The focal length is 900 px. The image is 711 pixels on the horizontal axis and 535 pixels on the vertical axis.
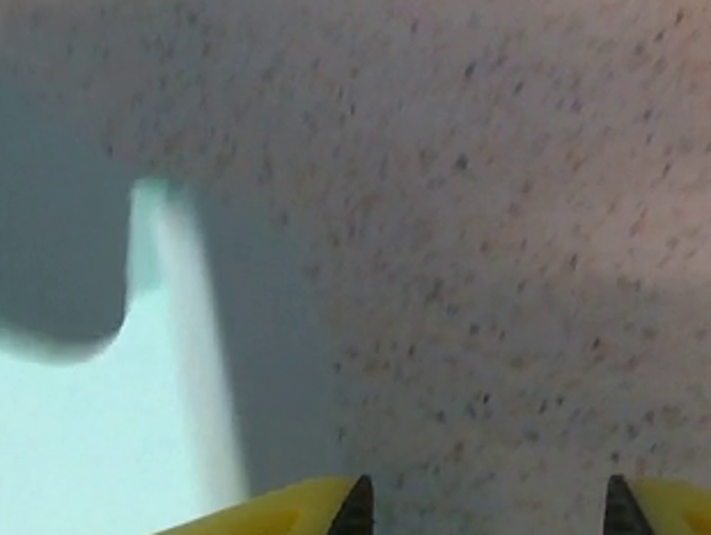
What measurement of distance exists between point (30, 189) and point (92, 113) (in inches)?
7.67

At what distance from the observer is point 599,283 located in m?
0.21

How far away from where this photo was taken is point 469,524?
0.20 metres

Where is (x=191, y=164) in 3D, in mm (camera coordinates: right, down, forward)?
(-47, -30, 267)

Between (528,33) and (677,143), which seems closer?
(677,143)

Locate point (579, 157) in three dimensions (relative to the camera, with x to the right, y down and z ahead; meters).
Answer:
(0.058, -0.029, 0.228)

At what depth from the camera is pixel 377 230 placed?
0.780 feet

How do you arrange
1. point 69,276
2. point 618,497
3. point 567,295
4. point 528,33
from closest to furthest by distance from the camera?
point 618,497, point 69,276, point 567,295, point 528,33

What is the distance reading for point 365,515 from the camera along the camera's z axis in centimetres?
9.4

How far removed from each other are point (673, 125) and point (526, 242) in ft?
0.16

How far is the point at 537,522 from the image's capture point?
193mm

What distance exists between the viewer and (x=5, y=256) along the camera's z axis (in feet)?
0.32

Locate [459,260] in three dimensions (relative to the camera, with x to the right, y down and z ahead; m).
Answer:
(0.027, -0.002, 0.227)

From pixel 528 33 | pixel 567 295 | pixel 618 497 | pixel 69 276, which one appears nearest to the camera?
pixel 618 497

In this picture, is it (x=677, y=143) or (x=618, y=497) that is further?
(x=677, y=143)

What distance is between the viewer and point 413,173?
0.794 feet

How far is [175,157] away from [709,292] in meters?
0.16

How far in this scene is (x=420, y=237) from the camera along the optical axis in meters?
0.23

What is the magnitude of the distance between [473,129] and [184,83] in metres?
0.10

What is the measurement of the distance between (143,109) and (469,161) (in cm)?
10.7

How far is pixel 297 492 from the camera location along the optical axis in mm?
88

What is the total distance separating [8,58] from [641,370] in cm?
23.2
